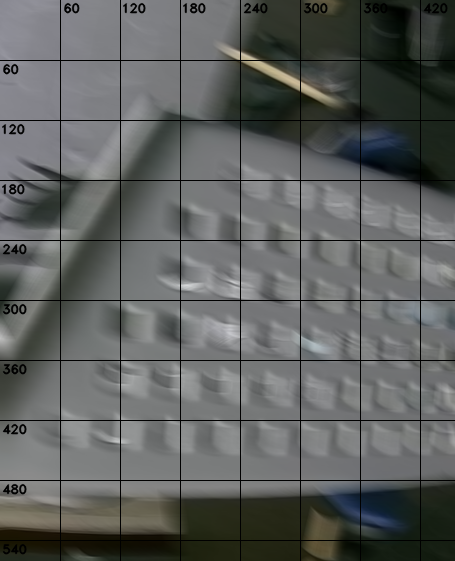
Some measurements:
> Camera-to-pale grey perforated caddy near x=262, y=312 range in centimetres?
It's roughly 10.2 centimetres from the lens.
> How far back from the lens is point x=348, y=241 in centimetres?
The depth is 11.0 centimetres.
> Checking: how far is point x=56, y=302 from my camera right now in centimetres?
It's 8.7 centimetres away.
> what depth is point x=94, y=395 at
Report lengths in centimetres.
9.0 centimetres or so.
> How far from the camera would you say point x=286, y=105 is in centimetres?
About 37.2 centimetres.
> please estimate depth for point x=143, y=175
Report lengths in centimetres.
Maybe 9.4 centimetres.
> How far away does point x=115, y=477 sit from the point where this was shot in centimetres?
9.1 centimetres from the camera.
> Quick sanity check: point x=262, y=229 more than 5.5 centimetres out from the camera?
yep
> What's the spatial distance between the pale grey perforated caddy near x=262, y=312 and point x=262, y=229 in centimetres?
1.5 centimetres
